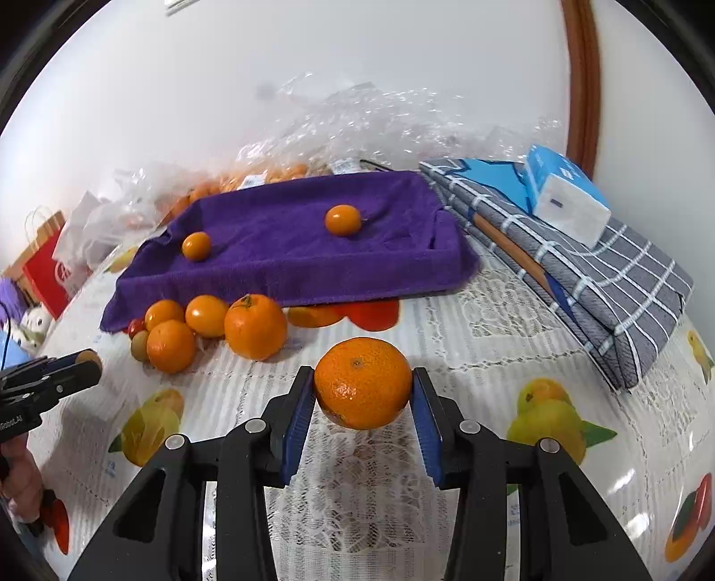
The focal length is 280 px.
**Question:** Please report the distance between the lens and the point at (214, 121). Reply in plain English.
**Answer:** The z-distance from the camera to the point at (214, 121) is 395 mm.

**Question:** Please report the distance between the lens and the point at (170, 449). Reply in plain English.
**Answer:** The z-distance from the camera to the point at (170, 449) is 58 mm.

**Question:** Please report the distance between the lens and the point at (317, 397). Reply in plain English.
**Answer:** The z-distance from the camera to the point at (317, 397) is 107 mm.

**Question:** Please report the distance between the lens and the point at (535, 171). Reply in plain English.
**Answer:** The z-distance from the camera to the point at (535, 171) is 253 mm.

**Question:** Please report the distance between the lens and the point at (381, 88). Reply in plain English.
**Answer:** The z-distance from the camera to the point at (381, 88) is 377 mm.

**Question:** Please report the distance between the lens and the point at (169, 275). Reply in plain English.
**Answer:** The z-distance from the camera to the point at (169, 275) is 192 mm.

